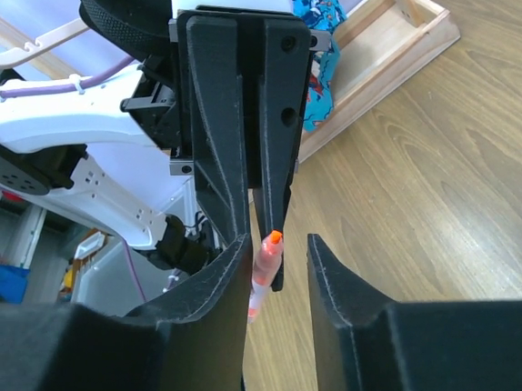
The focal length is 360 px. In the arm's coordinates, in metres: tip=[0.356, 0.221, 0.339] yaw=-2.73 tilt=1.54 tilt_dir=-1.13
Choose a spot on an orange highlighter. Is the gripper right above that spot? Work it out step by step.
Orange highlighter: at (269, 256)
Going straight down, the gripper lands at: (473, 373)
Gap right in the picture ≈ -0.009 m
Gap up in the picture ≈ -0.003 m
Picture right, in the arm's axes = (cos(yaw), sin(yaw)) = (cos(-2.73), sin(-2.73)) = (-0.916, -0.400)
Picture up, in the arm's axes = (-sin(yaw), cos(yaw)) = (0.400, -0.916)
Move = gap right * picture right + gap up * picture up = -0.009 * (-0.916, -0.400) + (-0.003) * (0.400, -0.916) = (0.007, 0.006) m
Goal = tip + move = (0.356, 0.221) + (0.007, 0.006) = (0.363, 0.227) m
Length of the move = sqrt(0.007^2 + 0.006^2) = 0.009 m
Lined up (within 0.02 m)? 0.009 < 0.02, so yes
